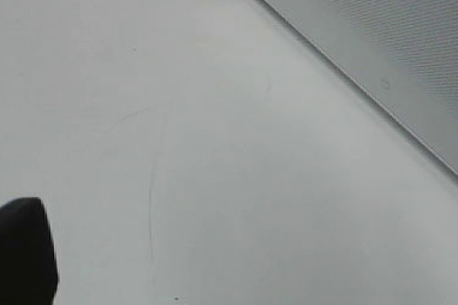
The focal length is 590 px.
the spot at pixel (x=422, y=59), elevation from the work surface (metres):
0.084
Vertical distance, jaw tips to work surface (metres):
0.246
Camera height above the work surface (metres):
0.359
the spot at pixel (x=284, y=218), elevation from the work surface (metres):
0.000
